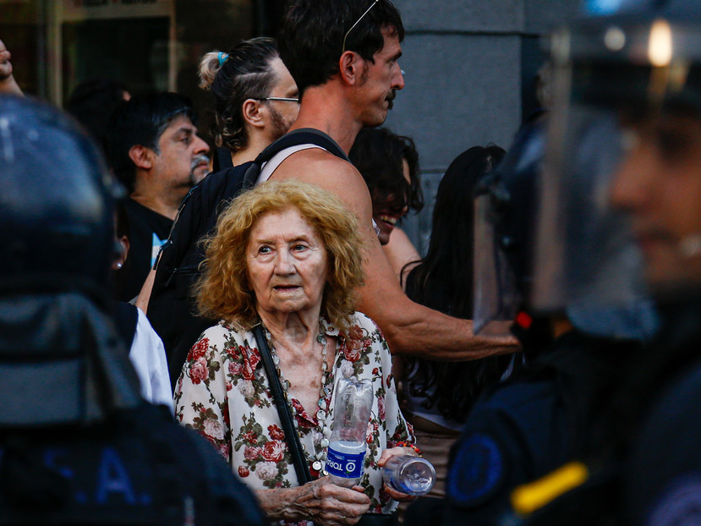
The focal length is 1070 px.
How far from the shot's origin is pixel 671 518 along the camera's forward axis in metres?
1.18

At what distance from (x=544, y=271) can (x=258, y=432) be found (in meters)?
1.77

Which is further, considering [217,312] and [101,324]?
[217,312]

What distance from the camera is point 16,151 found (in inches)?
62.1

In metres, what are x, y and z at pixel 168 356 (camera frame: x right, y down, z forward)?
(-0.63, 0.32, 3.71)

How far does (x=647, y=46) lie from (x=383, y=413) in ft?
7.27

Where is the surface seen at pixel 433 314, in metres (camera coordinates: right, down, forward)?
(0.27, 0.17, 3.52)

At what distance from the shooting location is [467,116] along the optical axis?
688cm

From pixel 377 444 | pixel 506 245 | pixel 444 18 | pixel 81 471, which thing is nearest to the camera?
pixel 81 471

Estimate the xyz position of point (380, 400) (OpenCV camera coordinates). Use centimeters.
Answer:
(9, 44, 342)

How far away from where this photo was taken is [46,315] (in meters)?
1.51

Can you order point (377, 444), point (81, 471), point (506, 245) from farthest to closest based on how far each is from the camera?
point (377, 444) > point (506, 245) > point (81, 471)

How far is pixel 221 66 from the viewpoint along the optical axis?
453cm

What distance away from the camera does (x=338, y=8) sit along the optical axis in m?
3.59

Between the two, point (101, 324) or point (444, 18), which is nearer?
point (101, 324)

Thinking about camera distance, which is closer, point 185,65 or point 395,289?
point 395,289

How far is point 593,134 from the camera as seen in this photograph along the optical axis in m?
1.44

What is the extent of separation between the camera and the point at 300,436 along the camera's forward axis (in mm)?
3199

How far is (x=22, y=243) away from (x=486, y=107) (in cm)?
564

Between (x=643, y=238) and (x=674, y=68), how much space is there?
0.72ft

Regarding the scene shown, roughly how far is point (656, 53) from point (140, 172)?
428 centimetres

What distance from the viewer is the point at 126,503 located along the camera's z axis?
1.49 meters

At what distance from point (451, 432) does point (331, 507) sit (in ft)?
3.20
